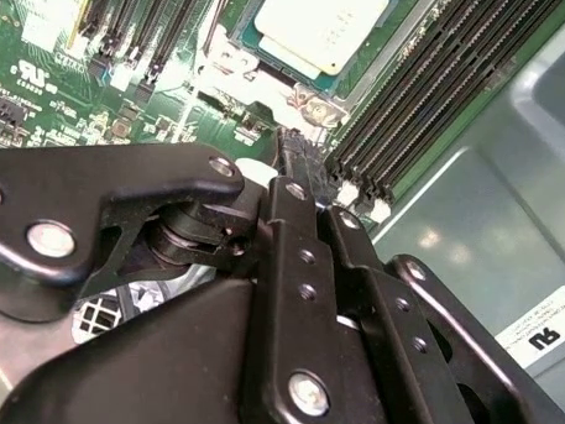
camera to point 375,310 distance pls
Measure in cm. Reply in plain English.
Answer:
Around 10 cm.
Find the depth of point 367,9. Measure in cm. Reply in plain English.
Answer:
20 cm, roughly.
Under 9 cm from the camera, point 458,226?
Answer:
No.
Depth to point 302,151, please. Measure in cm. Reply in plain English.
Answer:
Roughly 17 cm.
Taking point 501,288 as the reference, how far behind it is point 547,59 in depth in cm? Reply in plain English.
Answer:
Estimated 4 cm.
